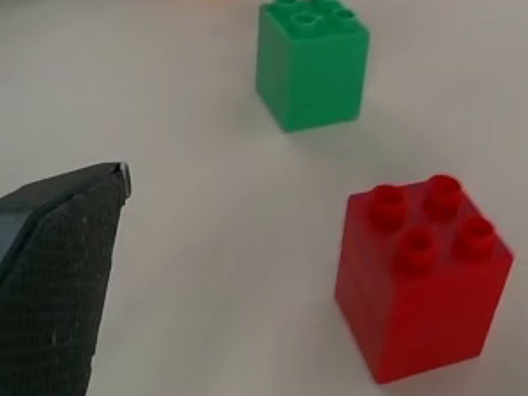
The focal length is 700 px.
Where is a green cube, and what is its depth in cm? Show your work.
Pixel: (311, 57)
Edges: (258, 61), (366, 61)
Size in the image = 366 - 258 = 108 px
True size ≈ 4.1 cm
Depth = focal length · true size / size in the image = 700 · 4.1 / 108 = 26.6 cm
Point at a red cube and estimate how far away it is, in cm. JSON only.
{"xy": [426, 262], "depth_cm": 15.6}
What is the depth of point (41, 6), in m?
0.318
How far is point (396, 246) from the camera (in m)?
0.160
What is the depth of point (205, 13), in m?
0.330
